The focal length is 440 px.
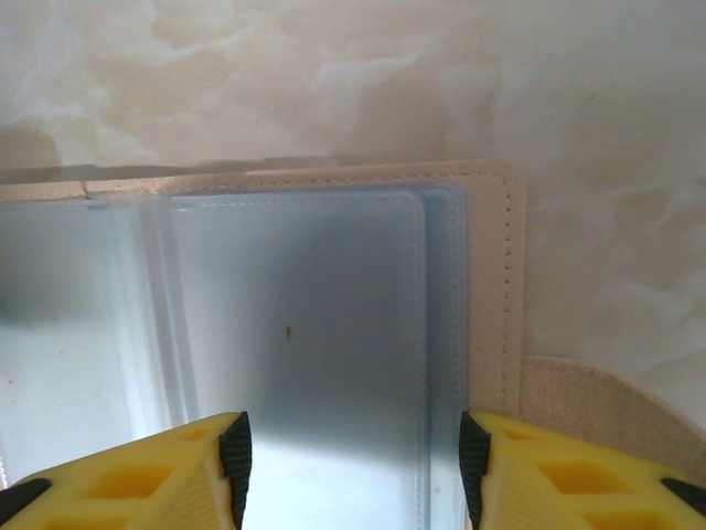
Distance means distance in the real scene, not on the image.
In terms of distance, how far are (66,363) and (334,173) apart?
0.298 feet

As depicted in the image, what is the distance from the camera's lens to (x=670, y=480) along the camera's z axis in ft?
0.204

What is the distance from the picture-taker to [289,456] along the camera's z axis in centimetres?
10.8

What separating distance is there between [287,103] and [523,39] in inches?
1.92

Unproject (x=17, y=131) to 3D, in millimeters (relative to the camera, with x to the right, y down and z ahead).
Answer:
(-87, -36, 111)

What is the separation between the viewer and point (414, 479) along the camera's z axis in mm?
101

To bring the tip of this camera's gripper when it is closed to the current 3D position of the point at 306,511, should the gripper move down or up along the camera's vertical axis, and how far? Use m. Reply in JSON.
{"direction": "down", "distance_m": 0.028}

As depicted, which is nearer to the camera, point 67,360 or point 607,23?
point 607,23

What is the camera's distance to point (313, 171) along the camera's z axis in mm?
95

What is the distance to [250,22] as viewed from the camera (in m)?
0.092

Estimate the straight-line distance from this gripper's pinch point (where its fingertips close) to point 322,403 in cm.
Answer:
1.2

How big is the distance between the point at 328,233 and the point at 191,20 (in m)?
0.056

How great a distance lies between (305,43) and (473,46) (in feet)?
0.113

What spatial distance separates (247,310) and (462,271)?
49 mm

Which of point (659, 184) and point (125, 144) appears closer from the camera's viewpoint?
point (659, 184)

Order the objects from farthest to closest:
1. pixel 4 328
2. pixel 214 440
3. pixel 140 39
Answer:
pixel 4 328 → pixel 140 39 → pixel 214 440

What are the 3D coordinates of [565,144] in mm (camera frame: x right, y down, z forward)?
(41, -24, 84)

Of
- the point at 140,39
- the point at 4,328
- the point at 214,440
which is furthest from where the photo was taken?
the point at 4,328

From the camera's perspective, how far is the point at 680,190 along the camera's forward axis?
3.19 inches

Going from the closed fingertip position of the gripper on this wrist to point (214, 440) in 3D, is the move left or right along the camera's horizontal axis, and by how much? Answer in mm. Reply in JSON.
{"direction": "left", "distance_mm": 25}

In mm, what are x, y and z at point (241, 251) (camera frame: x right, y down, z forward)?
(-25, -4, 98)

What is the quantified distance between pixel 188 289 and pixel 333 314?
0.036 m

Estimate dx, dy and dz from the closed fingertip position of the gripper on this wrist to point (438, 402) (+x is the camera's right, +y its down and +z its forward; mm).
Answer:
(18, -6, 3)

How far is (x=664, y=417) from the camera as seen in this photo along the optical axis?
0.292 ft

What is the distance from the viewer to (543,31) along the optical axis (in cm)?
8.1

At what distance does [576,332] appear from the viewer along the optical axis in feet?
0.296

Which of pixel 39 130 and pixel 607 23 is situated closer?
pixel 607 23
